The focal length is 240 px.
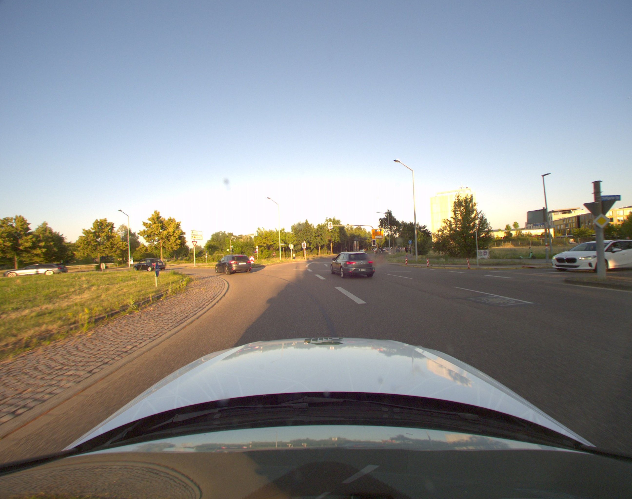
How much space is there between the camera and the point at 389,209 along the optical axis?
5853 centimetres

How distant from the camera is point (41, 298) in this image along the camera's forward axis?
714cm

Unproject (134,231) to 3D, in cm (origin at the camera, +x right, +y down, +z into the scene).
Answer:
(-4085, -359, 5190)

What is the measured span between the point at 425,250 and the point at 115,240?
54.1 metres

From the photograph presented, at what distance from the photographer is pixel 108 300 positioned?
6.70m

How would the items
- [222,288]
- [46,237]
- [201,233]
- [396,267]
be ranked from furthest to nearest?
1. [46,237]
2. [201,233]
3. [396,267]
4. [222,288]

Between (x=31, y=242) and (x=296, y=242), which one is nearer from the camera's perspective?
(x=31, y=242)

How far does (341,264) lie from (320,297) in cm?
543

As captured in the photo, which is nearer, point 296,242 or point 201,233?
point 201,233

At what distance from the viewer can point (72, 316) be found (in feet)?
16.7

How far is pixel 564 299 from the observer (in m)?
6.33

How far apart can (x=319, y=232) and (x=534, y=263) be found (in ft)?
205

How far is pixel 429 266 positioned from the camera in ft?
60.4

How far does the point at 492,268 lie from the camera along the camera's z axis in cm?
1521

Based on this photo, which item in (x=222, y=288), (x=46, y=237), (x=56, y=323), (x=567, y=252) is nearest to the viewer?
(x=56, y=323)

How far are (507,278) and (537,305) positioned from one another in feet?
19.6

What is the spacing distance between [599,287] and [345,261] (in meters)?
9.21

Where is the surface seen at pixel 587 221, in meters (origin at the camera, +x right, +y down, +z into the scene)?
(10.14, -1.01, 8.98)

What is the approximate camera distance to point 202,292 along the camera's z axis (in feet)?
29.0

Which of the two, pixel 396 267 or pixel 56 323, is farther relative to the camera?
pixel 396 267

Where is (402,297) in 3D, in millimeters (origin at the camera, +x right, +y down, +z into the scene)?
(2492, 1478, 7140)

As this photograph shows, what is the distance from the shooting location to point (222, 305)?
6.78 meters

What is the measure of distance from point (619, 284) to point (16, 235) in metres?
66.0
